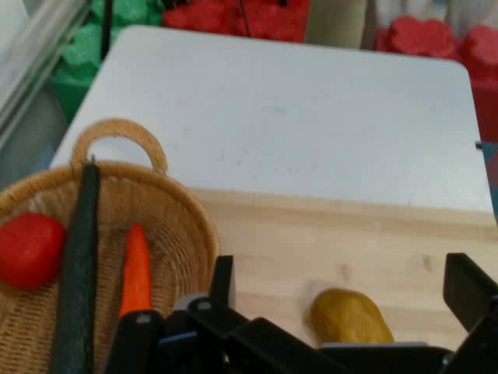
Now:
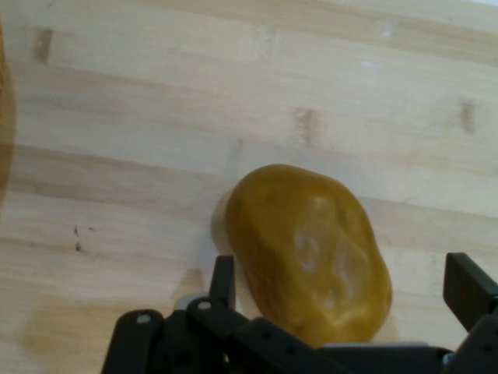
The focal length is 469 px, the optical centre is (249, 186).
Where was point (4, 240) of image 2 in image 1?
hidden
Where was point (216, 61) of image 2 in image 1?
[295, 244]
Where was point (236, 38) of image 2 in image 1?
[303, 232]
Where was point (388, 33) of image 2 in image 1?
[379, 224]
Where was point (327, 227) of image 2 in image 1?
[358, 312]
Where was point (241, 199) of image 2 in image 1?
[317, 304]
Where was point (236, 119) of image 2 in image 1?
[308, 270]
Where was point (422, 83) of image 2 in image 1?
[401, 247]
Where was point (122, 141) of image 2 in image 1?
[255, 284]
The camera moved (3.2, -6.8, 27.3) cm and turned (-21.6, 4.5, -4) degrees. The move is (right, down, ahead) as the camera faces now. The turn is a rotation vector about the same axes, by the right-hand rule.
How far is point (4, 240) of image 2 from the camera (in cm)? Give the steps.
Same point in image 1: hidden, so can't triangulate
Estimated depth ≈ 22.9 cm
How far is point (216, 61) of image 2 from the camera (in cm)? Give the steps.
Same point in image 1: (295, 244)
Lens distortion: small
Without the rotation = (295, 244) rotated by (21.6, -4.5, 4) degrees = (260, 66)
Shift in x = 260 - 216 = 44 px
Pixels from centre = 260 - 249 = 11 px
Depth = (focal length × move right - pixels from centre × move ahead) / shift = (469 × 3.2 - 11 × 27.3) / 44 = (1500.8 - 300.3) / 44 = 1200.5 / 44 = 27.3 cm
